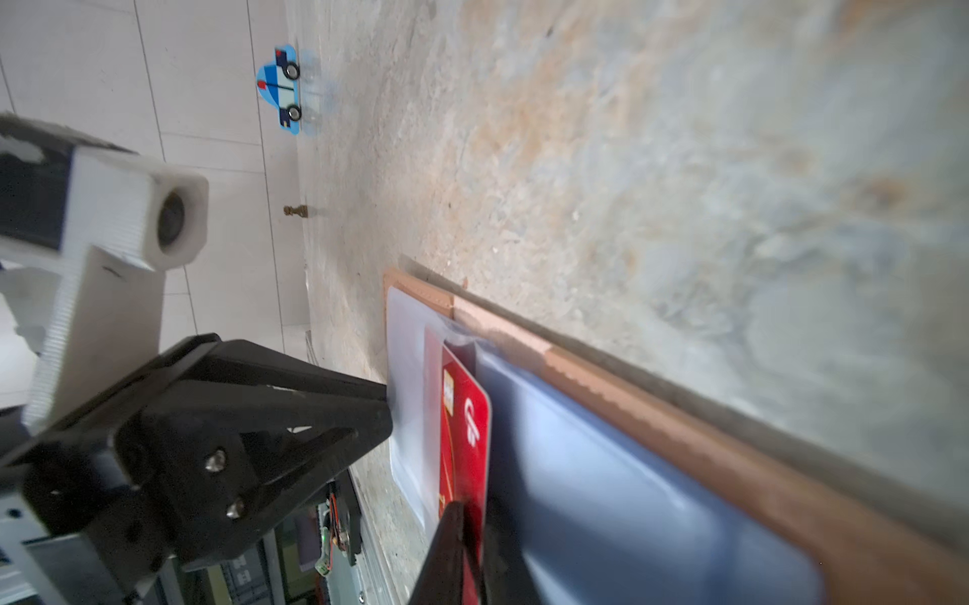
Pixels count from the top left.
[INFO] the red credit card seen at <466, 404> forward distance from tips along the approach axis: 1.5 centimeters
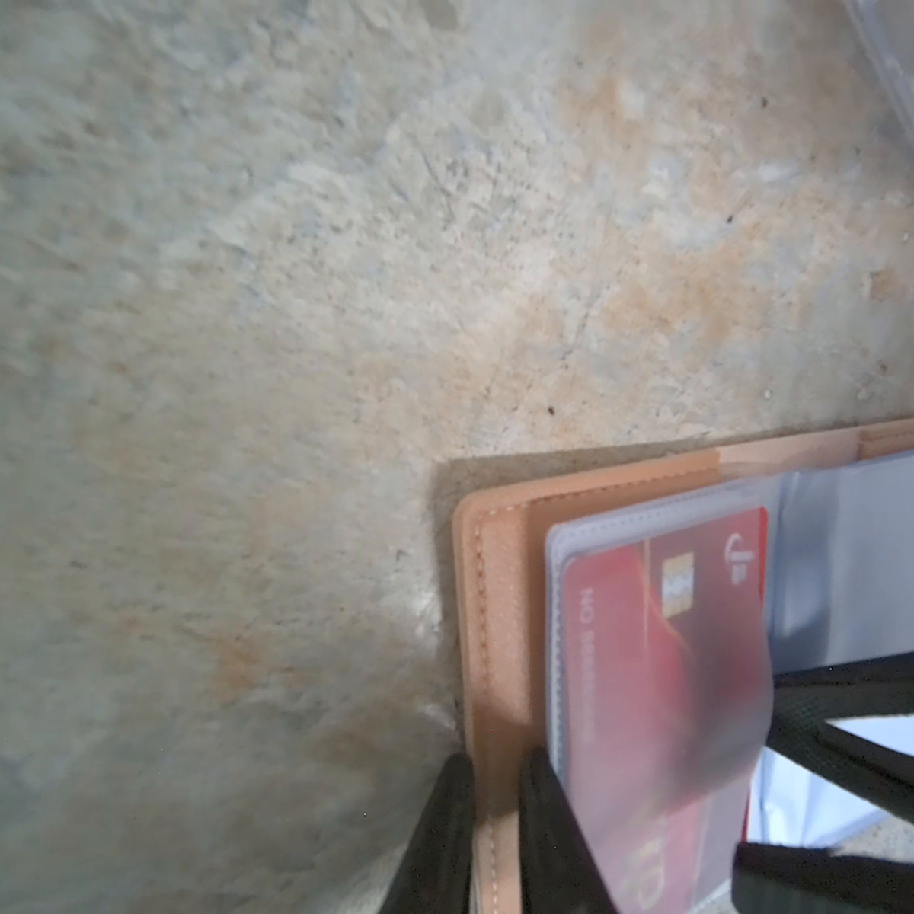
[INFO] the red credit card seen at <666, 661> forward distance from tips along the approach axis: 2.0 centimeters
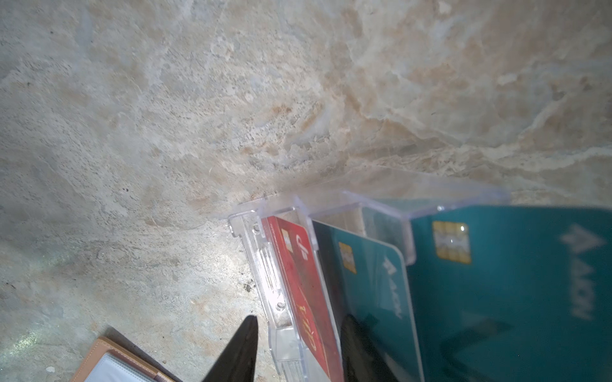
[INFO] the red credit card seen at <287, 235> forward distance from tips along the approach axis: 2.3 centimeters
